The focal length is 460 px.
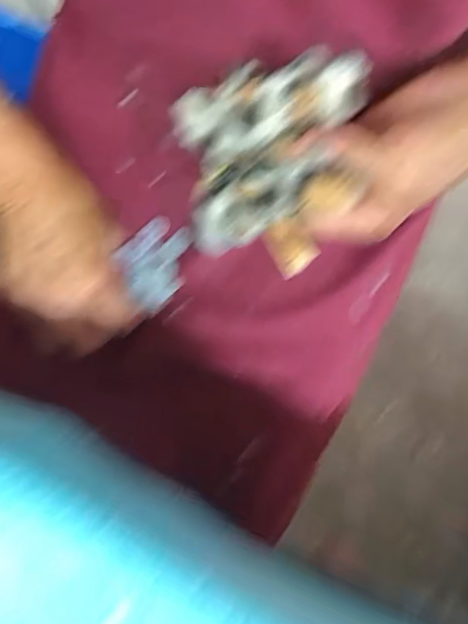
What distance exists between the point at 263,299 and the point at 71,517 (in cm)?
20.0

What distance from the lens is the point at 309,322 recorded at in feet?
1.040

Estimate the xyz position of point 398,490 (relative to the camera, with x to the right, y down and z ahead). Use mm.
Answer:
(303, 337, 1005)

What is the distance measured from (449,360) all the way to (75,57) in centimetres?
96.6

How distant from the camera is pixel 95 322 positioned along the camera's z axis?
303 mm

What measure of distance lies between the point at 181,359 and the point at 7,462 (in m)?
0.179

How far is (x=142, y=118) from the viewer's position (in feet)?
1.017

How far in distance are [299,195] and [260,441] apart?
178mm

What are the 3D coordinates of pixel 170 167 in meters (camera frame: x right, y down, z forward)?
(-0.049, -0.109, 0.329)

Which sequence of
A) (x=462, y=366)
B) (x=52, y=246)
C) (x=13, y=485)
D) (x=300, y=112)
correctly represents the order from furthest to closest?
(x=462, y=366) > (x=52, y=246) > (x=300, y=112) > (x=13, y=485)

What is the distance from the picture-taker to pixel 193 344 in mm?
342

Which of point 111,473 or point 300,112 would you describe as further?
point 300,112

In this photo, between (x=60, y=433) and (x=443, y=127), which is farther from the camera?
(x=443, y=127)

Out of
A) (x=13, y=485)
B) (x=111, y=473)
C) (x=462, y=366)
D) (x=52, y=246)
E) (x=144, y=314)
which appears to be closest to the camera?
(x=13, y=485)

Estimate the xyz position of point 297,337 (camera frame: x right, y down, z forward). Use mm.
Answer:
(38, 15, 318)

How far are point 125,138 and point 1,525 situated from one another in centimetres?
26.0

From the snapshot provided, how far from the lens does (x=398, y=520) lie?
98.8cm

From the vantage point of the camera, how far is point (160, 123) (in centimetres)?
31.1

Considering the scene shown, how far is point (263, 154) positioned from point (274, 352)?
0.447 ft

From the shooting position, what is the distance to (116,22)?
0.868 feet

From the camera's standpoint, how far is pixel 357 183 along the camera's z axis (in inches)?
9.33

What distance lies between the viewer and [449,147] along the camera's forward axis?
237 mm

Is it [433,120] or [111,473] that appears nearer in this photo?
[111,473]
